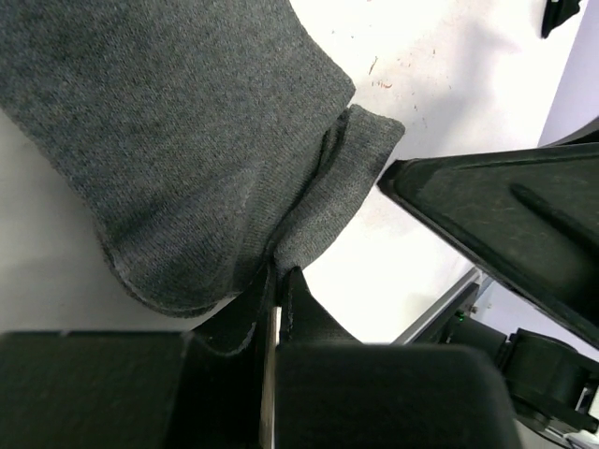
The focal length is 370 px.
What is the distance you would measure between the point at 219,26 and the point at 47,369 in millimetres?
96

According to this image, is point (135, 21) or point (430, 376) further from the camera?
point (135, 21)

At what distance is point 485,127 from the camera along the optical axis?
319 mm

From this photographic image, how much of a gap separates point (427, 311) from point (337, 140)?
307 millimetres

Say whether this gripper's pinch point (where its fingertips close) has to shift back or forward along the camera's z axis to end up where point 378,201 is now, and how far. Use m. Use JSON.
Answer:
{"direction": "forward", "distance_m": 0.067}

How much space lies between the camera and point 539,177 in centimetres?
11.2

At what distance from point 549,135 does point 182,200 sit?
0.628 meters

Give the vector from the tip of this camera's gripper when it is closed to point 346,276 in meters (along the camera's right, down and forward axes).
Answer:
(0.035, 0.012, 0.069)

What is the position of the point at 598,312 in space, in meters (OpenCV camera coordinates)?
(0.093, 0.027, 0.112)

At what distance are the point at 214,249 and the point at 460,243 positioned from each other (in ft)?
0.252

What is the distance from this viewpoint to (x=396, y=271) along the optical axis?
0.908 feet

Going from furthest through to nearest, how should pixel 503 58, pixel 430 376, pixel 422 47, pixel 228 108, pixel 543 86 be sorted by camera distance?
pixel 543 86 > pixel 503 58 > pixel 422 47 > pixel 228 108 > pixel 430 376

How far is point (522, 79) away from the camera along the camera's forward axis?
1.169 feet

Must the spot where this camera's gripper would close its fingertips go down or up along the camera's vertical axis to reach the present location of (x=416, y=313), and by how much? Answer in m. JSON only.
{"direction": "down", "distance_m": 0.068}

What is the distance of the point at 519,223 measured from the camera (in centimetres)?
11.3

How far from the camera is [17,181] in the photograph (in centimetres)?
8.2

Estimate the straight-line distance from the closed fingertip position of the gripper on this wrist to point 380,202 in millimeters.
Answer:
94

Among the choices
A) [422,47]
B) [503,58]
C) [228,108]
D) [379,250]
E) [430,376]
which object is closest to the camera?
[430,376]

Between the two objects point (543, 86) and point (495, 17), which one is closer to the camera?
point (495, 17)

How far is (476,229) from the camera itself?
0.378 feet

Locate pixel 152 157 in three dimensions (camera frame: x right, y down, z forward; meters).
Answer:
(-0.038, -0.018, 0.096)

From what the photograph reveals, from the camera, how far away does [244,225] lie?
0.382ft

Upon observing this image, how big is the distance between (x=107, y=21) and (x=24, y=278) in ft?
0.210

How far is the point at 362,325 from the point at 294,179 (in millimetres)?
162

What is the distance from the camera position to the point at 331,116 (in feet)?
0.426

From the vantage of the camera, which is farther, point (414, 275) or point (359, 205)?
point (414, 275)

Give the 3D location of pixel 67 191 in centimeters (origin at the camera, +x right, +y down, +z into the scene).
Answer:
(-5.7, -0.9, 9.0)
